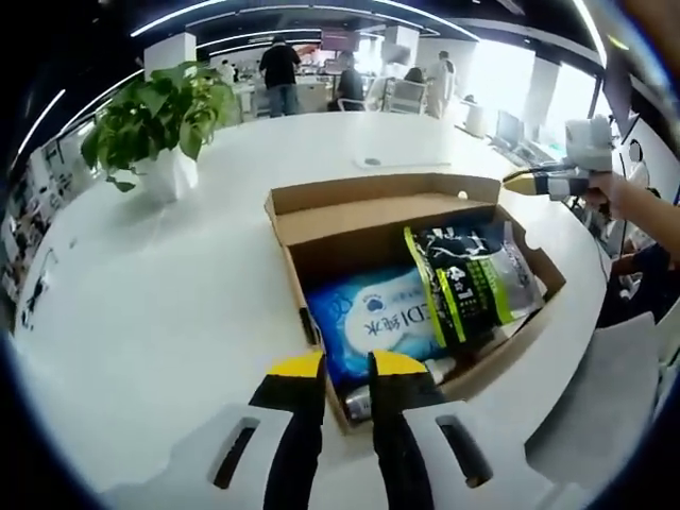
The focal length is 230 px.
The spot at pixel (358,136) appears at a camera distance of 646 mm.
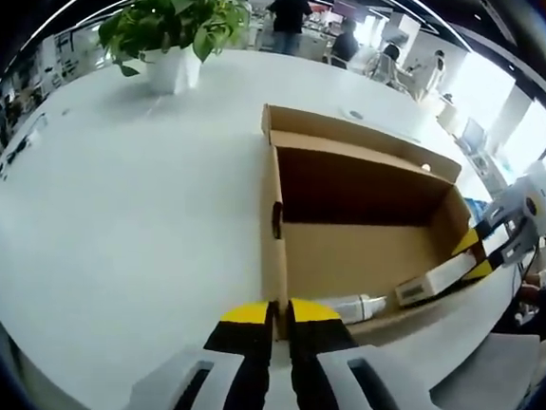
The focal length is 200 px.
The spot at pixel (382,332) appears at a camera distance of 167 mm.
